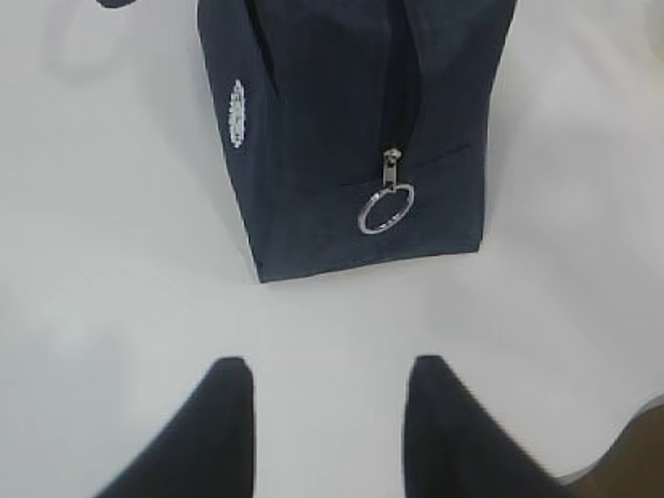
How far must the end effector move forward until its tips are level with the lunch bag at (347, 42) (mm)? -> Roughly 202 mm.
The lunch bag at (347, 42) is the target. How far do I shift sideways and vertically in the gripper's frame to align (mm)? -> Right: 8 mm, up: 27 mm.
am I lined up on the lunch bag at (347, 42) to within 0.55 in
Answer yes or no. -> no
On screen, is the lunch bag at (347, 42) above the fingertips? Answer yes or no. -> Yes.
